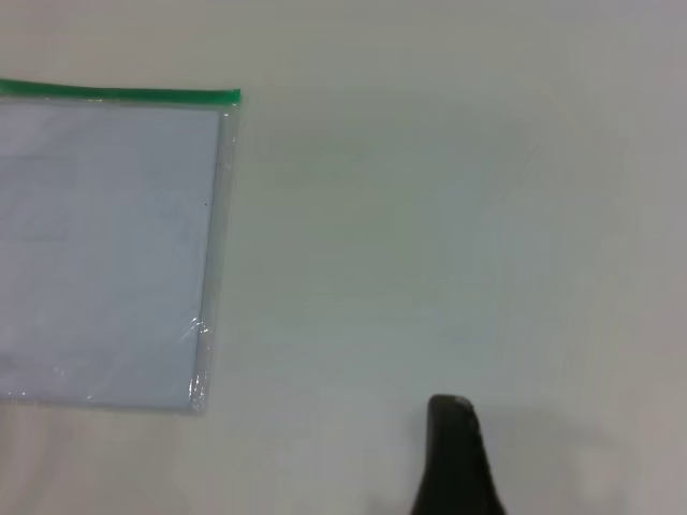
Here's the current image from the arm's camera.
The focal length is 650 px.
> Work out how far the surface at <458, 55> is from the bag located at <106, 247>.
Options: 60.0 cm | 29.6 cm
29.6 cm
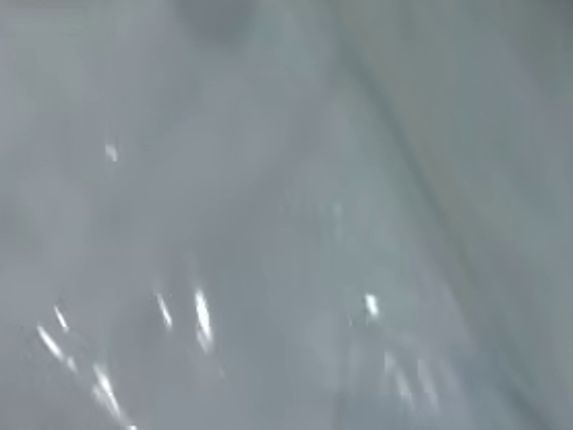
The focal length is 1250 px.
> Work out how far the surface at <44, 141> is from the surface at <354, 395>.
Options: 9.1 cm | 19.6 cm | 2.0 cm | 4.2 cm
9.1 cm
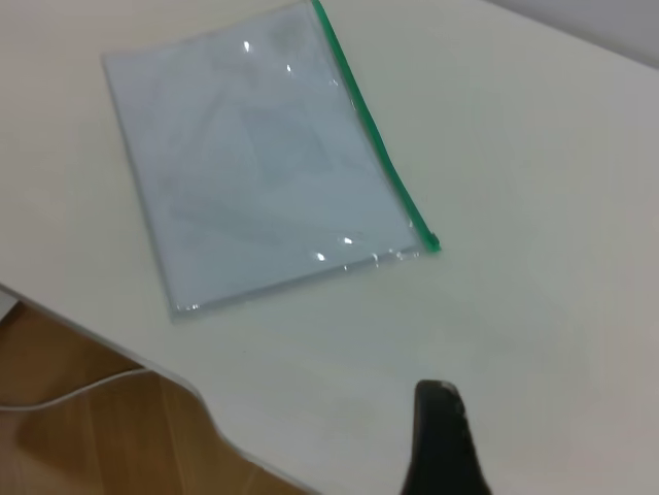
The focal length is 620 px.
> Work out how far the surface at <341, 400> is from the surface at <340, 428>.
2.1 cm
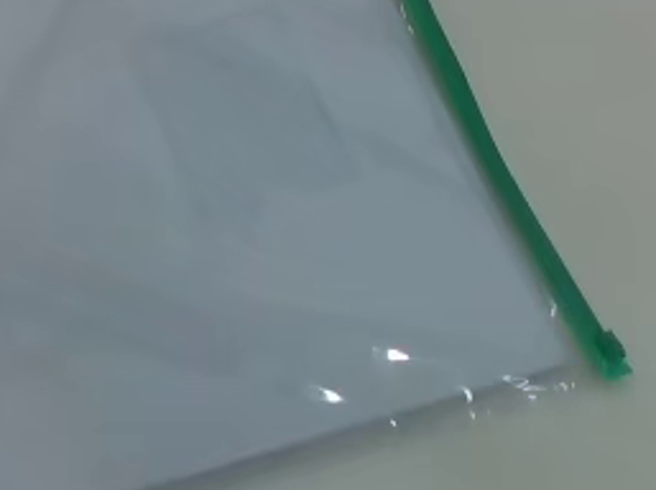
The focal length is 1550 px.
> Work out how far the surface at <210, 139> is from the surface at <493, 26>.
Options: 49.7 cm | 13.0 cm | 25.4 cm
13.0 cm
